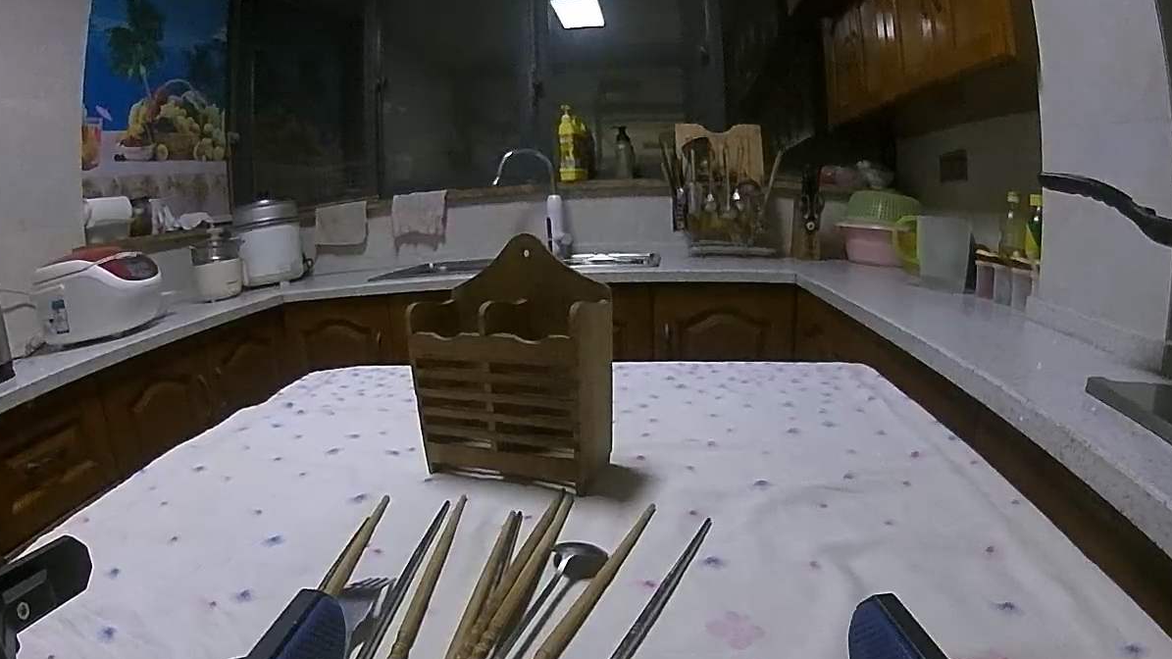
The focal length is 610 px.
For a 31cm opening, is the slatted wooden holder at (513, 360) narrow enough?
yes

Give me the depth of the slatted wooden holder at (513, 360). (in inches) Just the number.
16.7

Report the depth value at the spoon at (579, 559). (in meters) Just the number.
0.345

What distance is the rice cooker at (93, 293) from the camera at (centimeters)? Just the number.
97.2

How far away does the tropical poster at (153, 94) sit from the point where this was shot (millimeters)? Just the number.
1529

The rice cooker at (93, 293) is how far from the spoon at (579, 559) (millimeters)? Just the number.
1314

